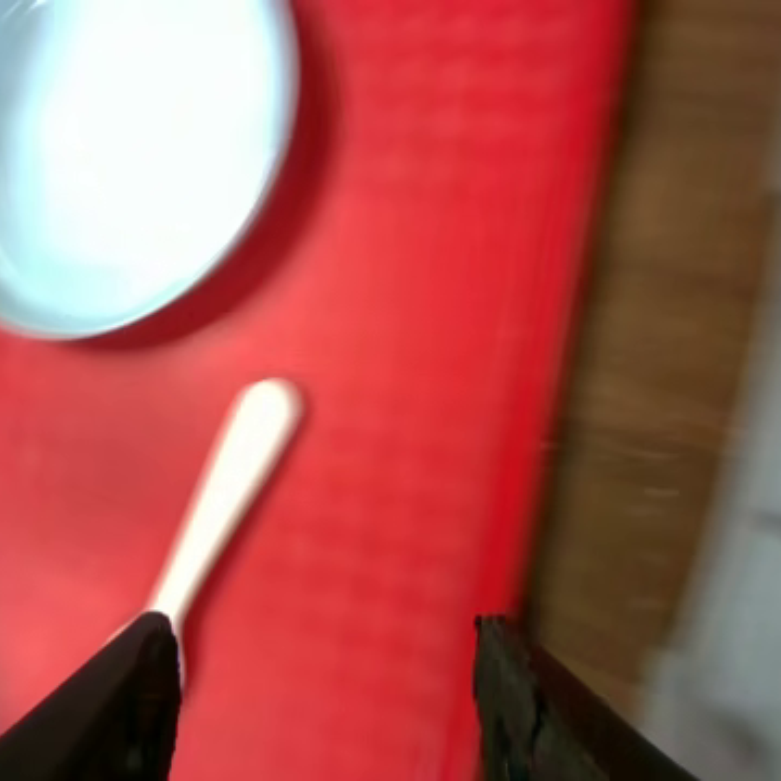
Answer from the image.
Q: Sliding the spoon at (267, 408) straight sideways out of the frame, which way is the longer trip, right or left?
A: right
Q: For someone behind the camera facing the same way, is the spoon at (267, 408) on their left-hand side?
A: yes
